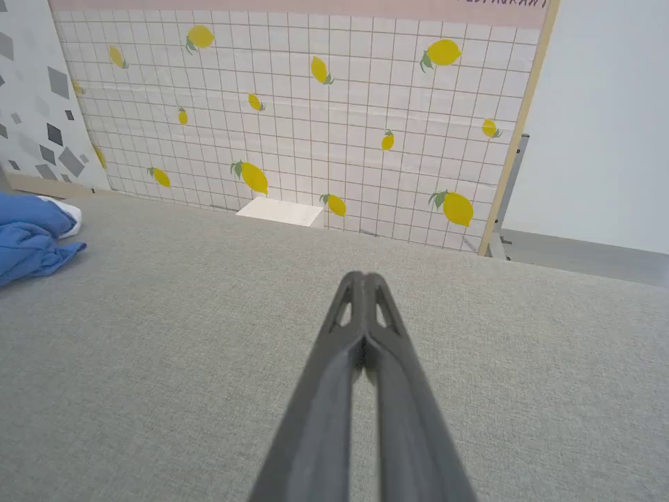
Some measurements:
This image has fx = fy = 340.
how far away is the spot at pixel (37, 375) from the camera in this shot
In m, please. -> 0.262 metres
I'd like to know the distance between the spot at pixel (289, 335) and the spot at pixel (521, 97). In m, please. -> 0.727 metres
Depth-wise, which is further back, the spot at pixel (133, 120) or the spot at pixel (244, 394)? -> the spot at pixel (133, 120)
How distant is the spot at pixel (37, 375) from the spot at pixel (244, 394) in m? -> 0.161 metres
